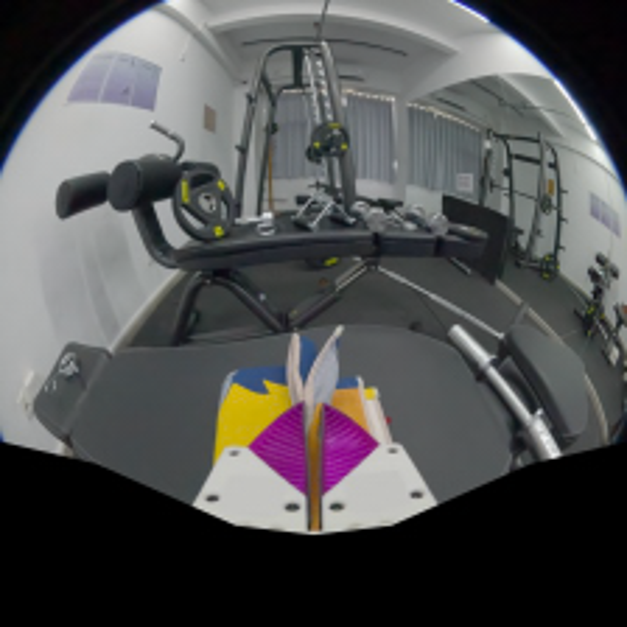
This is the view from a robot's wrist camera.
How far does the surface at (376, 155) lie from the point of view of this shot in m? 3.91
The surface at (466, 138) or the surface at (482, 292): which one is nearer the camera? surface at (482, 292)
For this photo, is the surface at (197, 205) or the surface at (295, 116) closer to the camera? surface at (197, 205)
How far into the scene is the surface at (488, 197), counting from the camera in m? 3.90
Work out how far the surface at (502, 188) is from the camera's viewpoint. (Unit: m) 3.11
